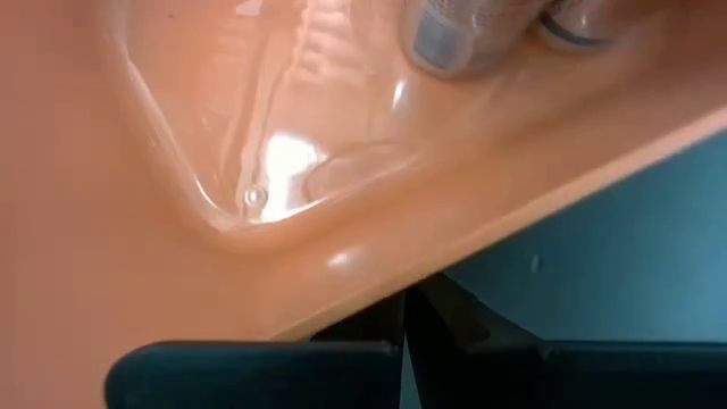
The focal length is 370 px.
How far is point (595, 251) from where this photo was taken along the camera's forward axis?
0.577 ft

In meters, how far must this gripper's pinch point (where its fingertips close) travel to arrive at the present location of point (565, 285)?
0.108

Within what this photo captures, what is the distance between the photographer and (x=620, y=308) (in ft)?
0.573

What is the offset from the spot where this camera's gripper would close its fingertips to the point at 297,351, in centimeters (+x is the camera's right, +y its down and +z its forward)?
(-1.7, -0.5, -7.4)

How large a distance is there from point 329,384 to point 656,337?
201 mm

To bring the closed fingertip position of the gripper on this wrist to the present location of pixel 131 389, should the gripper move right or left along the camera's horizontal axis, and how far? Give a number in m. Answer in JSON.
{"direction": "left", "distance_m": 0.033}

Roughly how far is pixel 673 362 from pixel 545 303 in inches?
6.01

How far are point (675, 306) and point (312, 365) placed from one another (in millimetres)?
209

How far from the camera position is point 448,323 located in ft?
0.213

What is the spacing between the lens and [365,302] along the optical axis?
73 mm

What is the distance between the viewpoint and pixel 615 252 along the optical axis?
0.576 feet

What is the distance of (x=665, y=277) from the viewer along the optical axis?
0.575 ft

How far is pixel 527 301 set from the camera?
173 millimetres

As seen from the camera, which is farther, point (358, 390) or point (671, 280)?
point (671, 280)

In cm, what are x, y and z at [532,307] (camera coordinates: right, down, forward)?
(7.8, 4.7, 17.2)

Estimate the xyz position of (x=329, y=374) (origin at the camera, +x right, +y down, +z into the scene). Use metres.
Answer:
(-0.003, 0.016, 0.035)

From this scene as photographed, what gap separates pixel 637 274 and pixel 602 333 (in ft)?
0.110

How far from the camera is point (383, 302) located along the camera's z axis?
7.3 cm

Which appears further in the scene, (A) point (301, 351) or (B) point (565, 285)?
(B) point (565, 285)

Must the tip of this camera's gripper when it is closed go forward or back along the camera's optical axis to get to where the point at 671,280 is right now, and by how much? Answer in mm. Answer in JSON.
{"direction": "forward", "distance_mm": 66}

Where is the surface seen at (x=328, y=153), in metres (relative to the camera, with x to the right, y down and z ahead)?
(-0.017, -0.023, 0.160)

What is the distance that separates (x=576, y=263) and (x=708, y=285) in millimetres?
63

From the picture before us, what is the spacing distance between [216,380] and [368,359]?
0.015 metres

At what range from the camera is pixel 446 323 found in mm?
65

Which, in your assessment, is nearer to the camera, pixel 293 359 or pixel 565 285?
pixel 293 359
